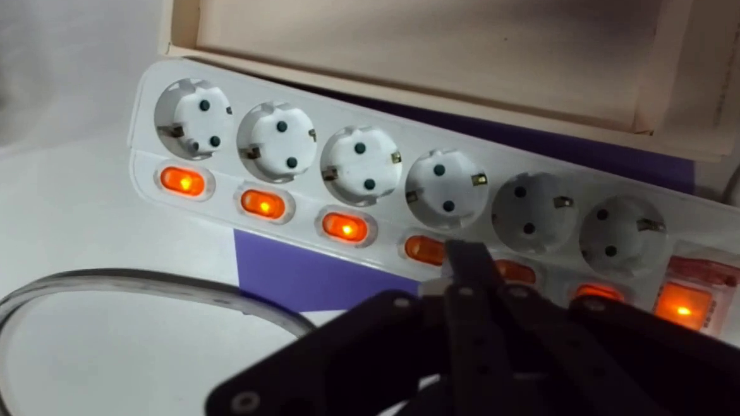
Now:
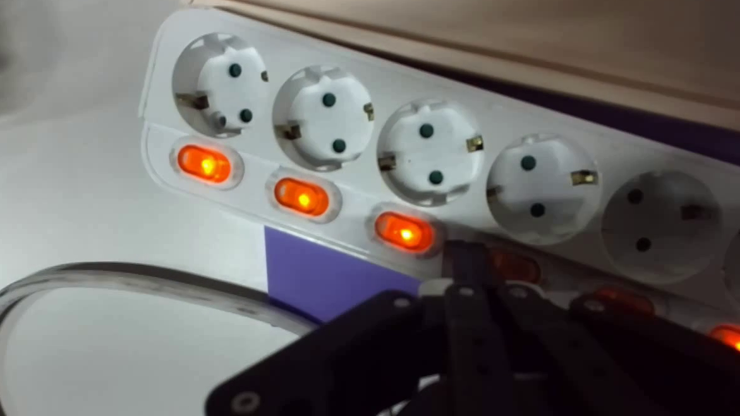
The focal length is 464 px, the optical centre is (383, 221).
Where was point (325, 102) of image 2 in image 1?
[279, 128]
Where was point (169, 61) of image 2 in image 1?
[151, 101]
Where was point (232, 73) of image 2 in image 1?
[202, 108]
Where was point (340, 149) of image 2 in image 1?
[293, 165]
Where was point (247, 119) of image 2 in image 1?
[216, 144]
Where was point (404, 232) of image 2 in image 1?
[345, 228]
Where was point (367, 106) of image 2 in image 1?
[311, 131]
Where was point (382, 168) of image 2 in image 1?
[326, 178]
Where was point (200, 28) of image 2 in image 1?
[176, 74]
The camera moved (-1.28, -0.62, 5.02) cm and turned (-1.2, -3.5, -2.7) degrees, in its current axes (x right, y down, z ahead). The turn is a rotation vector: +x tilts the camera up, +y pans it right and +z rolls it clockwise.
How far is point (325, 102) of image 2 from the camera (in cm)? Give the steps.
Match in image 1: (279, 128)
Lens distortion: small
With the camera's turn undone = (279, 128) rotated by (1.2, 3.5, 2.7) degrees = (313, 115)
Shift in y = 115 - 102 = 13 px
Pixels from centre = 115 - 221 = -106 px
Depth = (focal length * move down - pixels from centre * move ahead) / shift = (464 * (-0.62) - (-106) * 5.02) / 13 = (-287.68 - (-532.12)) / 13 = 244.44 / 13 = 18.8 cm
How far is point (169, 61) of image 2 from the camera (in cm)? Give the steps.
Match in image 1: (151, 101)
Lens distortion: small
With the camera's turn undone = (151, 101) rotated by (1.2, 3.5, 2.7) degrees = (190, 84)
Shift in y = 84 - 61 = 23 px
Pixels from centre = 84 - 221 = -137 px
Depth = (focal length * move down - pixels from centre * move ahead) / shift = (464 * (-0.62) - (-137) * 5.02) / 23 = (-287.68 - (-687.74)) / 23 = 400.06 / 23 = 17.4 cm
